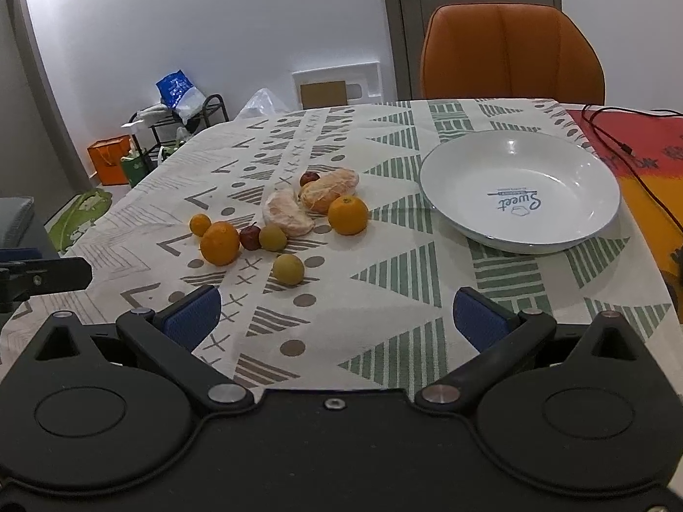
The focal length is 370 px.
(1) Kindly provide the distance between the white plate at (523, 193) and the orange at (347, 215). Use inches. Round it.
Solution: 7 in.
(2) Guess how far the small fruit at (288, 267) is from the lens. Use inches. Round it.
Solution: 12 in.
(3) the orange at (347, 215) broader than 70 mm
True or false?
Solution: False.
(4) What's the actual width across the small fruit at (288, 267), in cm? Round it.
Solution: 3 cm.
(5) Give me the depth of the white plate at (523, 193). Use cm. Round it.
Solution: 35 cm.
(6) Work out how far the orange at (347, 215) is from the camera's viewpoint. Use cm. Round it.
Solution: 34 cm.
